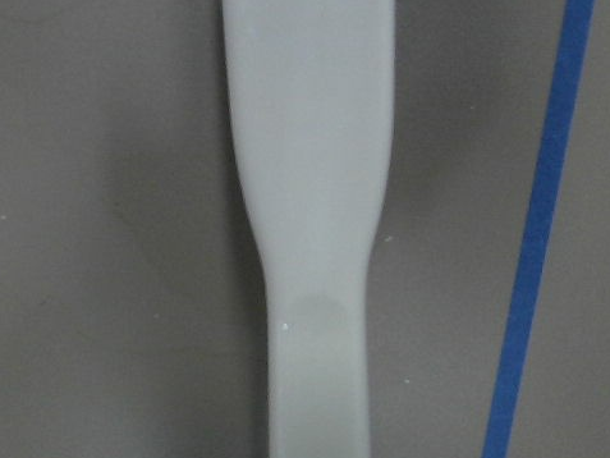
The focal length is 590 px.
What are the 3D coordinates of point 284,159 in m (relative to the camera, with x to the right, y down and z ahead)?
(-0.006, -0.019, 0.158)

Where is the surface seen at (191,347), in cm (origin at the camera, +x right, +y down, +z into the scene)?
(-4.6, 4.8, 23.7)

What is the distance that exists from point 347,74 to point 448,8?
8.0 centimetres

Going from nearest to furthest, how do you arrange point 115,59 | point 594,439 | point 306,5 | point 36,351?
point 306,5 → point 115,59 → point 36,351 → point 594,439

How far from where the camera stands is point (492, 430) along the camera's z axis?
0.251 metres

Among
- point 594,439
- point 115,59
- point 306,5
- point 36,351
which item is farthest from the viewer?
point 594,439

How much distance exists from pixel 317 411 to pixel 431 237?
0.096 m

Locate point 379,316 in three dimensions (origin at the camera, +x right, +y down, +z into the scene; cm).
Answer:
(2.9, 3.5, 23.9)

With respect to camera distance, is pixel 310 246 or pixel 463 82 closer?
pixel 310 246

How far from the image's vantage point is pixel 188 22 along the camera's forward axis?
0.211m

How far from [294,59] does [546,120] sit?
0.116 metres

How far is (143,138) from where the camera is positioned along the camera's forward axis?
21.9cm

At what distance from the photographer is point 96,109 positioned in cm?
21.6

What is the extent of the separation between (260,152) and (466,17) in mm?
107

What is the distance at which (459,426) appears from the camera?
0.822ft

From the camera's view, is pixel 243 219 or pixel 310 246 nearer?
pixel 310 246

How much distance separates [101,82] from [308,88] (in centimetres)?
9.7

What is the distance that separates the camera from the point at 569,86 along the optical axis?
0.734 ft

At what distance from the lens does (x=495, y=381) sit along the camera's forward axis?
0.247 metres

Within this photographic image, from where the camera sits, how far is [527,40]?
220 mm

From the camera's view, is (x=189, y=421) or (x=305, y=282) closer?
(x=305, y=282)

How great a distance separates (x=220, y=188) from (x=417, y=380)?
0.366ft

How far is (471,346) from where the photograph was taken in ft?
0.798
